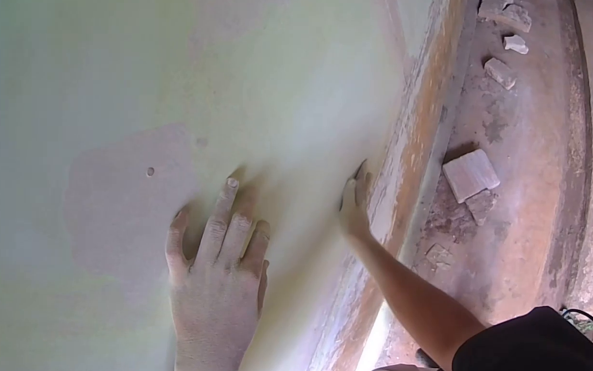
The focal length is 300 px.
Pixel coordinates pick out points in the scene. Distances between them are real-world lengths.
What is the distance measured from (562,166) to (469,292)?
33.78 inches

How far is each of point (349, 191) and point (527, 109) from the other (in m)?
1.43

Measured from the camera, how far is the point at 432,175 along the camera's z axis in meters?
1.36

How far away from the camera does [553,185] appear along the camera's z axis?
3.480 ft

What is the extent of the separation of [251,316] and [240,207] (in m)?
0.10

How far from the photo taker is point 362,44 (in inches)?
17.85

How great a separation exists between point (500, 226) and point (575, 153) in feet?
2.25

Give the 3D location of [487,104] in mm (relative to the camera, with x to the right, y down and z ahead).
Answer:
(1028, -467, 1338)

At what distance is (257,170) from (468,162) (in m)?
1.23

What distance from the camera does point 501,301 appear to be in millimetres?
1045

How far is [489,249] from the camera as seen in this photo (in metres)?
1.13

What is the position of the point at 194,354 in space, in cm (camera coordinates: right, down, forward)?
(-9.6, 14.2, 21.6)

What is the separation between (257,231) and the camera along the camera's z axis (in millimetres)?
294

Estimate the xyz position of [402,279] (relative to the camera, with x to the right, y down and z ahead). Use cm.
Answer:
(16.4, 15.1, 43.2)

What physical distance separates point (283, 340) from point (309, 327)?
10.4 cm

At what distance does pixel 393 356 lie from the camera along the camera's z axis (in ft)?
3.90

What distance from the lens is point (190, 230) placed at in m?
0.26

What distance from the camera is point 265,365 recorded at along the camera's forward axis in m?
0.45
